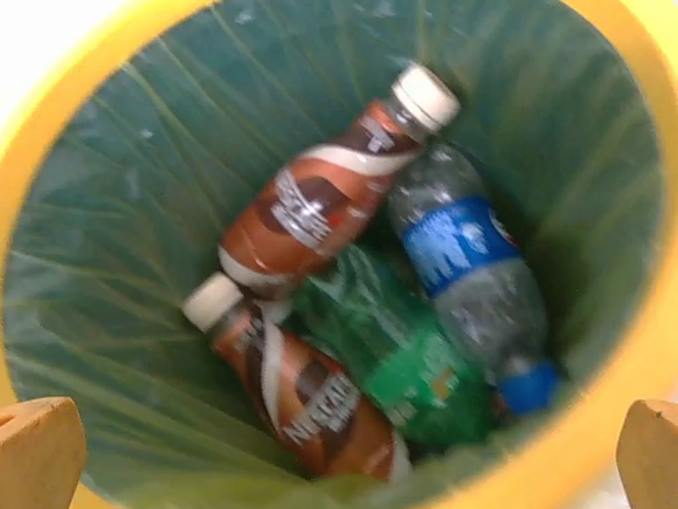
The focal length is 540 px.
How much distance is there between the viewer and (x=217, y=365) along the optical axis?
1.055ft

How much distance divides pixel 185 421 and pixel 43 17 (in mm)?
446

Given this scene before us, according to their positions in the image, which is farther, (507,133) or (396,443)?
(396,443)

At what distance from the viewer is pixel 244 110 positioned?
0.306 meters

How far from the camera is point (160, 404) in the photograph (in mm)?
247

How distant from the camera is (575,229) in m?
0.245

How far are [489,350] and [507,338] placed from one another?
0.011m

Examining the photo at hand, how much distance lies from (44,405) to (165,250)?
0.731 feet

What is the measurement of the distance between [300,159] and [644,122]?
178 millimetres

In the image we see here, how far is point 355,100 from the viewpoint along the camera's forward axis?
12.47 inches

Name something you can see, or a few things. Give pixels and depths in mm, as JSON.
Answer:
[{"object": "blue-labelled bottle", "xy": [466, 254], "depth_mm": 283}, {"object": "green bottle", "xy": [411, 364], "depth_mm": 295}]

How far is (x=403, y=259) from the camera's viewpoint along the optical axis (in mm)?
320

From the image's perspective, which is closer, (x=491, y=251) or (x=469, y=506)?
(x=469, y=506)

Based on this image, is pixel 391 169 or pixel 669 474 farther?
pixel 391 169

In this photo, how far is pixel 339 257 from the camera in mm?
305

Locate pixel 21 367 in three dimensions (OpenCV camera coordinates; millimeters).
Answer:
(-115, 40, 197)

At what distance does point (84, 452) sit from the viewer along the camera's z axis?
9.9 cm

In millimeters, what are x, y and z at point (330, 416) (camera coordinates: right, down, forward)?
(-4, 89, 301)
